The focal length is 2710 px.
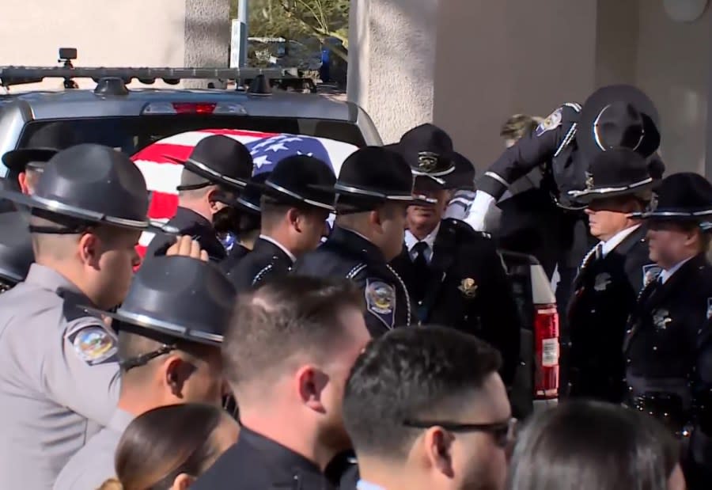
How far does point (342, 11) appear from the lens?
53.1 metres

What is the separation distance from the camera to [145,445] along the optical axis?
5285mm

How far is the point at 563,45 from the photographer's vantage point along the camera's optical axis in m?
19.5

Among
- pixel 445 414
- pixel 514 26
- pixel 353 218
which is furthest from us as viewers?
pixel 514 26

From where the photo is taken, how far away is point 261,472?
503cm

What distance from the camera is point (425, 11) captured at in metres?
17.9

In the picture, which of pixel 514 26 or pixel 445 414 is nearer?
pixel 445 414

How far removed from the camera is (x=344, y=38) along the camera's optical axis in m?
53.2

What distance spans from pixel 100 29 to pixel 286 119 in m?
10.9

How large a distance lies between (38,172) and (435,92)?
31.0 ft

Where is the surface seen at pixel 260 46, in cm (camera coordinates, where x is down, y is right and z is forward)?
(-397, -190, 5403)

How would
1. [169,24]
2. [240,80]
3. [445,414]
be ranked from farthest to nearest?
[169,24]
[240,80]
[445,414]

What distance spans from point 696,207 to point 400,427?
17.1 ft

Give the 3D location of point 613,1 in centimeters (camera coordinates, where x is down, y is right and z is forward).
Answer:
(-193, 204, 2147)

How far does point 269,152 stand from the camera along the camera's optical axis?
11117 millimetres

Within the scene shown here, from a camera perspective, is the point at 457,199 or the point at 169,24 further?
the point at 169,24

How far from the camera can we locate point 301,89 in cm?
1708

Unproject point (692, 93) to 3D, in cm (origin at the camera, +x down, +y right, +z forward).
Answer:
(-117, 261, 2095)

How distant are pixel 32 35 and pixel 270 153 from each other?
41.6ft

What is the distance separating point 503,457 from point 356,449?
10.5 inches

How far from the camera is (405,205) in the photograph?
28.1ft

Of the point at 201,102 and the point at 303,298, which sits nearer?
the point at 303,298

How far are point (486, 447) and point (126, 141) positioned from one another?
731 cm
